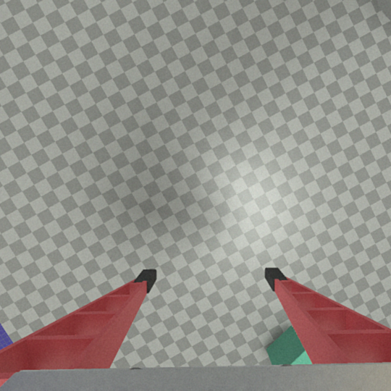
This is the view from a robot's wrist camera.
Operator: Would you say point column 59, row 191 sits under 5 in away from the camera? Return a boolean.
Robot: False
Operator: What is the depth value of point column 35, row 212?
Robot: 9.8 in
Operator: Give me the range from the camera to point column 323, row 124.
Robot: 9.2 in
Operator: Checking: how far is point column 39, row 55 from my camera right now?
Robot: 9.5 in
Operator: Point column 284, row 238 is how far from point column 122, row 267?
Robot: 6.8 in
